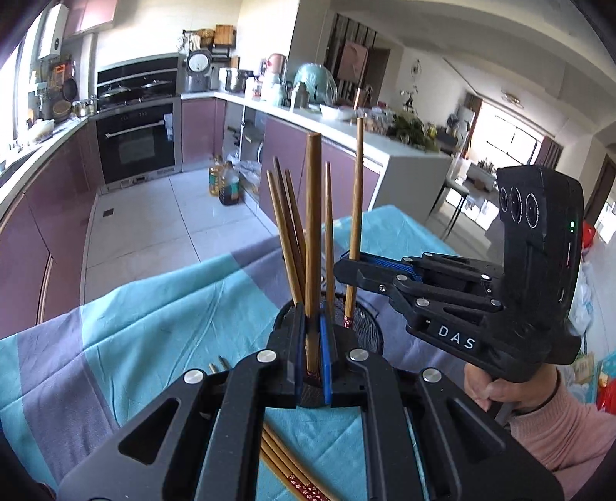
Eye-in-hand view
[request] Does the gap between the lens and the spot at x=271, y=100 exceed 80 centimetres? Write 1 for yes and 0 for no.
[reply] 1
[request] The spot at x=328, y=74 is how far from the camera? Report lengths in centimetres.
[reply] 135.0 centimetres
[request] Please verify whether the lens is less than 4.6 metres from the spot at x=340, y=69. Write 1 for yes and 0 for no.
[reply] 1
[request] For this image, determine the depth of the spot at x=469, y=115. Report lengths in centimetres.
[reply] 399.5 centimetres
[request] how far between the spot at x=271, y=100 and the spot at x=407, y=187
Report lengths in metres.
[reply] 1.018 metres
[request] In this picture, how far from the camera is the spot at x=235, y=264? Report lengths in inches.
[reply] 13.4 inches
